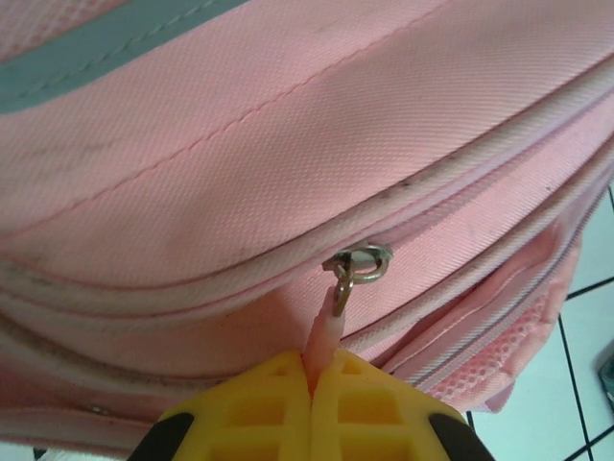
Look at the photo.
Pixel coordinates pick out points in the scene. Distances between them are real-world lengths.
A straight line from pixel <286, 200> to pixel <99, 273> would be 4.1cm long.
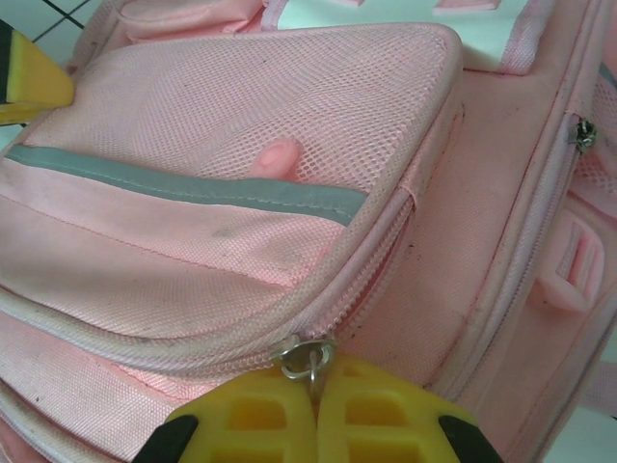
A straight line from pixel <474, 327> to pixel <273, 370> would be 5.7cm long.
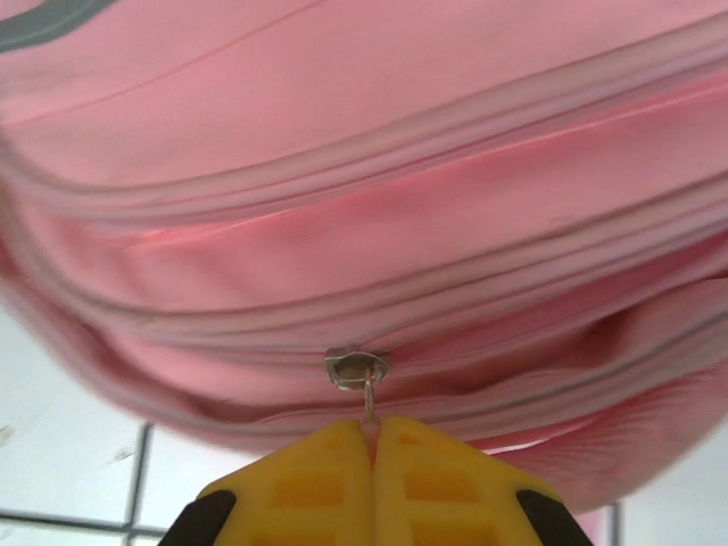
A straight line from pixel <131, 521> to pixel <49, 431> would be 5.3cm long.
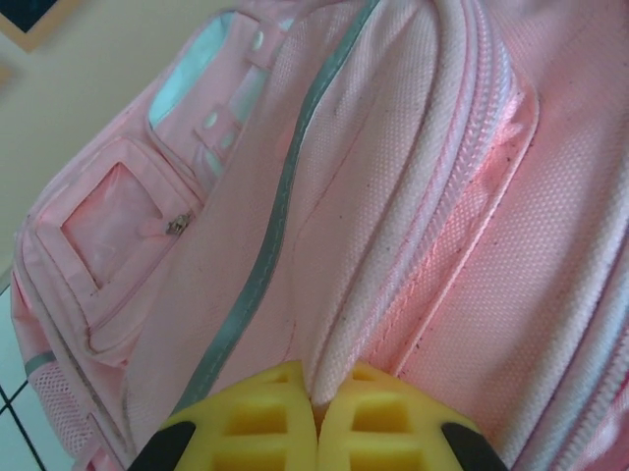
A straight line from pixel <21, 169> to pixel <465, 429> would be 43.4cm long.
